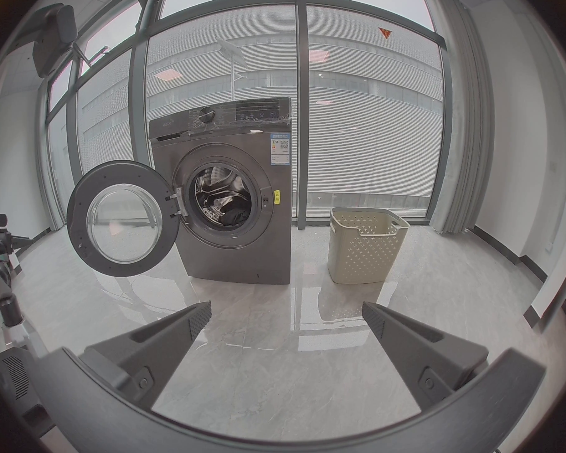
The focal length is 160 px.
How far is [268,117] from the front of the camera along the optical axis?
1.525ft

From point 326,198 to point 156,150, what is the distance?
124.0 centimetres

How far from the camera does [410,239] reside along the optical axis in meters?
1.18

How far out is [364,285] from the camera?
792 millimetres

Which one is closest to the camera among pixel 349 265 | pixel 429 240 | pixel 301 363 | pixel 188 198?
pixel 301 363

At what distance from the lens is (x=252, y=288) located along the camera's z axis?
801mm

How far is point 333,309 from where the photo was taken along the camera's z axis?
26.72 inches

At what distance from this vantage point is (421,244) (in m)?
1.10

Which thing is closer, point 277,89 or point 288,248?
point 288,248

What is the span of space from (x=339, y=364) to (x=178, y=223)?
2.756 ft

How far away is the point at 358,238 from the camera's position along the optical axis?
0.67 m

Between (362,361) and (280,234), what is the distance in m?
0.60

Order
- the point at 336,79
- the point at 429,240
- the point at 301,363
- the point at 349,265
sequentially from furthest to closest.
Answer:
the point at 429,240 > the point at 336,79 > the point at 349,265 > the point at 301,363

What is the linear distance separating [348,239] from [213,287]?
71.3 centimetres

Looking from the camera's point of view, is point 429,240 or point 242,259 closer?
point 242,259

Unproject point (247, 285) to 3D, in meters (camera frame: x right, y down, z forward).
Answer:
(-0.189, 0.309, 0.822)

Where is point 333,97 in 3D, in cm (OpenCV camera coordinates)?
(38.0, -95.8, 97.4)

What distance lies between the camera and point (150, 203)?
1.673 feet

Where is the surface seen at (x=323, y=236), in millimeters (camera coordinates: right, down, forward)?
(318, 81, 1258)

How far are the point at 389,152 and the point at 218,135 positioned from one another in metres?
1.36

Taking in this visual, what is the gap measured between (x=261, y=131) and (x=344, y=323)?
812 mm

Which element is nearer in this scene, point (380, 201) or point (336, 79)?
point (336, 79)

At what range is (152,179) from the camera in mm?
493
